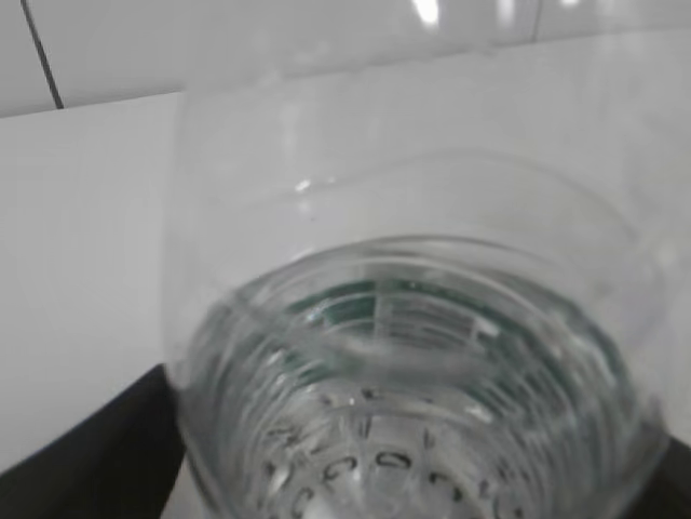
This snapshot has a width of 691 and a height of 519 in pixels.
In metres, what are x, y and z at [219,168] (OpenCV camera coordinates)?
(-0.070, -0.041, 0.297)

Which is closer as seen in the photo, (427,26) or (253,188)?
(253,188)

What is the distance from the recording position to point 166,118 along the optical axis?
342 mm

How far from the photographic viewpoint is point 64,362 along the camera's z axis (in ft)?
0.617

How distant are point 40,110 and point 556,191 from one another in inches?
13.15

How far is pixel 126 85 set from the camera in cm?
37.4

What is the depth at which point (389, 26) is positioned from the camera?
419mm

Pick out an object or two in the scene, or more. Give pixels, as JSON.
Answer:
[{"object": "bottle", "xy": [410, 325]}]

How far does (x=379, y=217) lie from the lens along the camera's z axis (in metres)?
0.257

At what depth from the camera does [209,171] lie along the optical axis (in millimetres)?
294

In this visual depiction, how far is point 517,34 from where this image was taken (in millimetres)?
463

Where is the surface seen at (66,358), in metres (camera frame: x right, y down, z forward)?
(-0.099, 0.041, 0.190)

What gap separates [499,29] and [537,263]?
30.1 centimetres

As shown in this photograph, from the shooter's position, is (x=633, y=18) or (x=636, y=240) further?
(x=633, y=18)

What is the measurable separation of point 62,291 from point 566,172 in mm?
251

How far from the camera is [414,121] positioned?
0.340 metres

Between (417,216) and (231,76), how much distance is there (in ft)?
0.683
